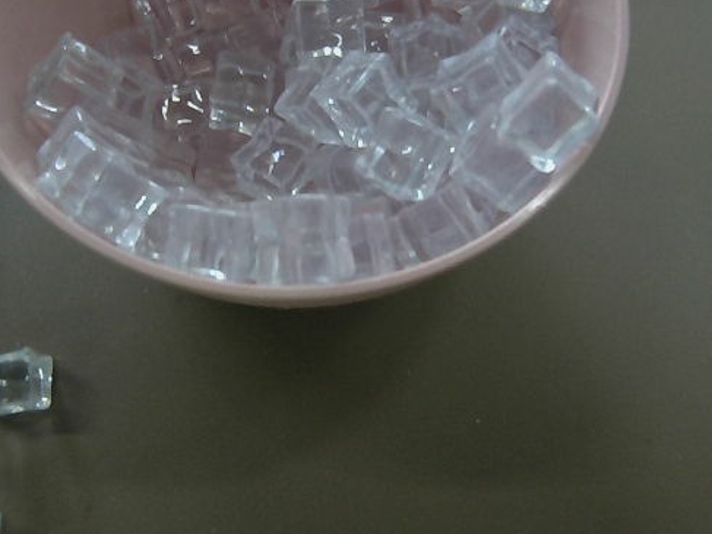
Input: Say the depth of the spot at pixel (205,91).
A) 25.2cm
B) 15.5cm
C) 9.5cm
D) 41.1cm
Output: A
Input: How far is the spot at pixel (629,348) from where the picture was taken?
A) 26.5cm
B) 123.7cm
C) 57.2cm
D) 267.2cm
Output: A
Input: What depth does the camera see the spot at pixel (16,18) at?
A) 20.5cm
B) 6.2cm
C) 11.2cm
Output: A
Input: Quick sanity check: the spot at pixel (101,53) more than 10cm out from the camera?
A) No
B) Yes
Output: B
